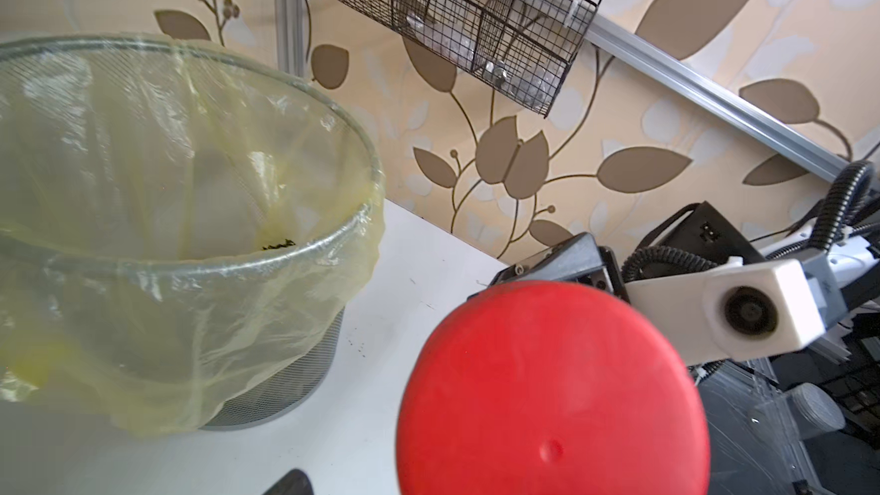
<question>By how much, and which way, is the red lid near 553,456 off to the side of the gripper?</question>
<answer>15 millimeters right</answer>
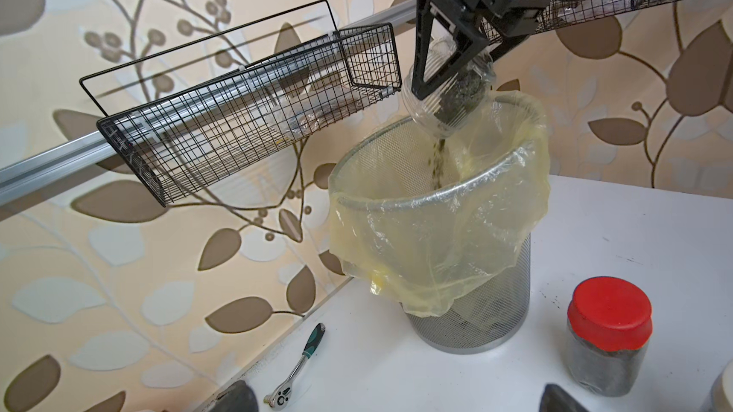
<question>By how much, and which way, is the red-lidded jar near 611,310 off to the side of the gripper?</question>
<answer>207 millimeters right</answer>
